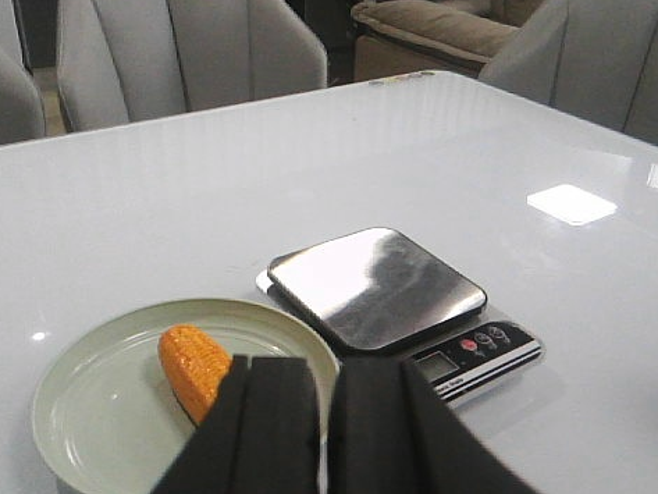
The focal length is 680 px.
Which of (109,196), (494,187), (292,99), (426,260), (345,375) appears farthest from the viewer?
(292,99)

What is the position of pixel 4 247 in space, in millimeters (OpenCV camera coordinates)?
(-305, 0, 644)

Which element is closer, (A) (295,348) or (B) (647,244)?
(A) (295,348)

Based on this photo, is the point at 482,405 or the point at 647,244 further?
the point at 647,244

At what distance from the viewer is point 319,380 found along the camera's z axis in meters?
0.476

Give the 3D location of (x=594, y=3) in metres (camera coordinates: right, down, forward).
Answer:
(0.437, -0.401, 1.133)

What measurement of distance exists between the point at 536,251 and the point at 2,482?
498mm

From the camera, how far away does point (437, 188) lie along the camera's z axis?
78.9 cm

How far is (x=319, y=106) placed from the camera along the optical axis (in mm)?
1017

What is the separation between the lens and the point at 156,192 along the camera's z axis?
2.467ft

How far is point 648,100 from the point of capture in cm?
114.5

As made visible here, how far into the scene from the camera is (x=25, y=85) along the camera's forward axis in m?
1.016

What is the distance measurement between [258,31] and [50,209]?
0.671 metres

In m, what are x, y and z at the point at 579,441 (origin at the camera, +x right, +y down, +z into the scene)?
(0.168, 0.131, 0.462)

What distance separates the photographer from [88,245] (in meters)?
0.652

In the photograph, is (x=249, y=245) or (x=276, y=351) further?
(x=249, y=245)

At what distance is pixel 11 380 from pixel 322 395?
0.726 feet

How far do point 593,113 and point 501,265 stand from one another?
657 mm

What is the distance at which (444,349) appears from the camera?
1.638ft

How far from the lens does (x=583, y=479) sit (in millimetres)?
435

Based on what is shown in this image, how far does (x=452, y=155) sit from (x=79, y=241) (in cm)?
46.8

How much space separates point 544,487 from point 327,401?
0.146 meters

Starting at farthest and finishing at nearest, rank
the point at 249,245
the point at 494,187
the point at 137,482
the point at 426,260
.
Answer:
the point at 494,187 > the point at 249,245 > the point at 426,260 > the point at 137,482
